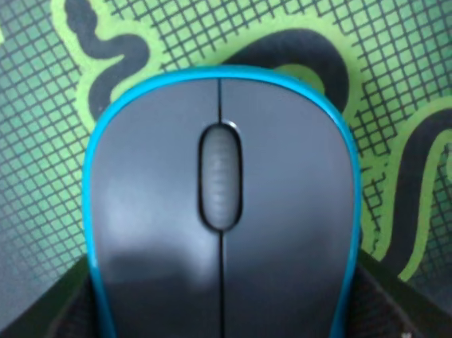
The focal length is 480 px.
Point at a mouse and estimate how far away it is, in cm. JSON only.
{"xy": [221, 213], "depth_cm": 9.1}
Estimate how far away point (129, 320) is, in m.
0.09
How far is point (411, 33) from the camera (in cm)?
12.9
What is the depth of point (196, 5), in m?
0.13
